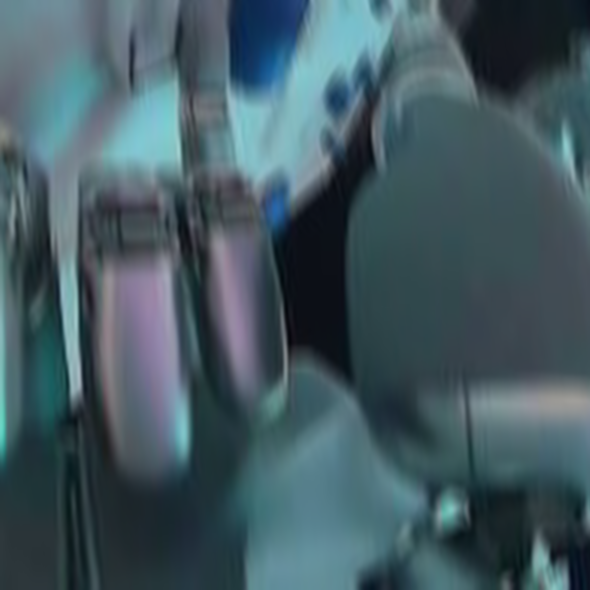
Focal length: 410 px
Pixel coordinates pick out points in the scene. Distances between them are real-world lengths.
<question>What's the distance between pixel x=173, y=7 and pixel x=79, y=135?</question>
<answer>0.048 m</answer>
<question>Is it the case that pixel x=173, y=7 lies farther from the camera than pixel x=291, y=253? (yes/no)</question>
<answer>No</answer>
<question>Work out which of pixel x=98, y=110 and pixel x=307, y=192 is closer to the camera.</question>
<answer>Pixel x=98, y=110</answer>
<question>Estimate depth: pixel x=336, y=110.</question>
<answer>0.269 m</answer>
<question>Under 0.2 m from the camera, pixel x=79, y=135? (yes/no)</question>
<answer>Yes</answer>
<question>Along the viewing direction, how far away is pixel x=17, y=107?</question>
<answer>0.093 m</answer>
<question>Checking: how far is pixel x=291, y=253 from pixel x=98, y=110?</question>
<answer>0.359 m</answer>
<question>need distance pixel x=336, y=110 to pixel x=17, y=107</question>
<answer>0.216 m</answer>
